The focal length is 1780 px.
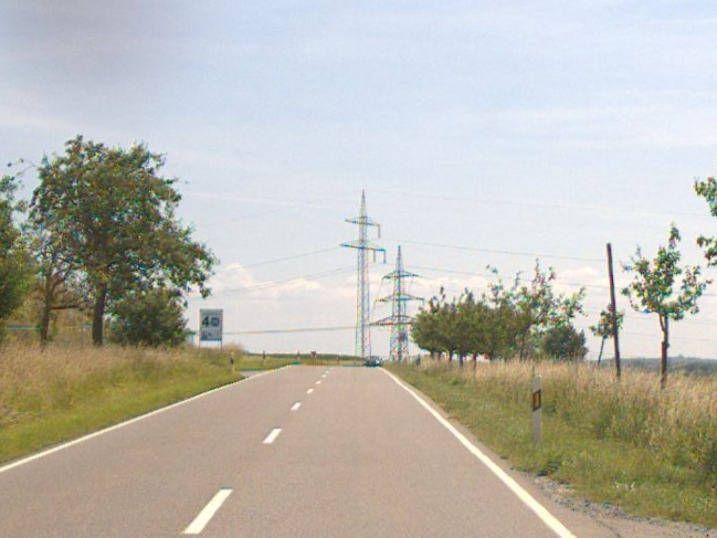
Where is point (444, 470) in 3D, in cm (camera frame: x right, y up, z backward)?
(103, -228, -2122)

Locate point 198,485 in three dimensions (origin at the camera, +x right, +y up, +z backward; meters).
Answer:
(-1.69, -2.19, -18.83)

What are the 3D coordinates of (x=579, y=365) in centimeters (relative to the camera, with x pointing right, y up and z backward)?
(446, -185, -3583)

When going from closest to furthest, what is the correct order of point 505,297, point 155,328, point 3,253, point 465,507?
point 465,507
point 3,253
point 505,297
point 155,328

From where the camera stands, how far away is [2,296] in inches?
1549

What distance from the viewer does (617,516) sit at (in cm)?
1653

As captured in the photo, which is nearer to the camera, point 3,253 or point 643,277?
point 643,277

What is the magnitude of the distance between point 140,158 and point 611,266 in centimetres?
2859

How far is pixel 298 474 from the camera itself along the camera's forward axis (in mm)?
20376

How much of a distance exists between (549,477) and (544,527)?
5.81 metres

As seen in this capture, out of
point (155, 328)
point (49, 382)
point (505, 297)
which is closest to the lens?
point (49, 382)

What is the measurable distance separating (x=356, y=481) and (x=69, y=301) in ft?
107

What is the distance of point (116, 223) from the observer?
2343 inches

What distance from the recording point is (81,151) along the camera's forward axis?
63535mm

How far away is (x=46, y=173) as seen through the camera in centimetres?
6036

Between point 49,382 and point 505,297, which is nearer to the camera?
point 49,382

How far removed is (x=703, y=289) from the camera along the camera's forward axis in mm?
31706

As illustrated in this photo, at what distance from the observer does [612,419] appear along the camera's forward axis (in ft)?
97.0

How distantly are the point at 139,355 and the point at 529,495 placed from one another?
41635 millimetres

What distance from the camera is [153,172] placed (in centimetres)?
6171

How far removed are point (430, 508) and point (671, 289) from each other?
16.1 metres

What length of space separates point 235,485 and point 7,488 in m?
2.53
